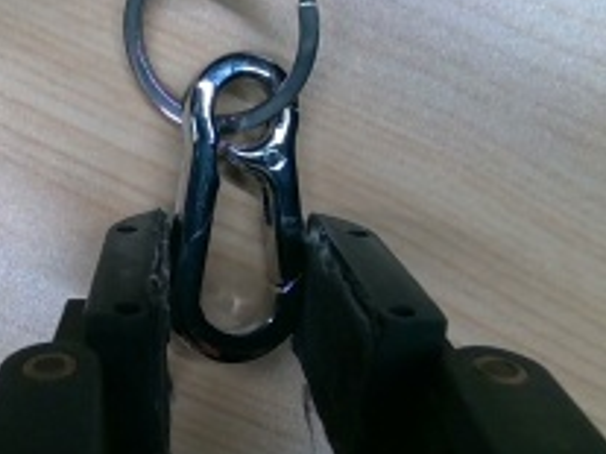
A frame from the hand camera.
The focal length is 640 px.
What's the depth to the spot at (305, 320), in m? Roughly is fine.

Maybe 0.09 m.

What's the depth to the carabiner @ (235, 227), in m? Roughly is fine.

Maybe 0.09 m.

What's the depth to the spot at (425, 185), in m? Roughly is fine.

Maybe 0.11 m.

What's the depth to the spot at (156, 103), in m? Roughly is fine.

Maybe 0.10 m.

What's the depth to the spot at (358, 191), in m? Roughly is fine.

Maybe 0.11 m.

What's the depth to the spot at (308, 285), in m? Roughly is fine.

Maybe 0.09 m.

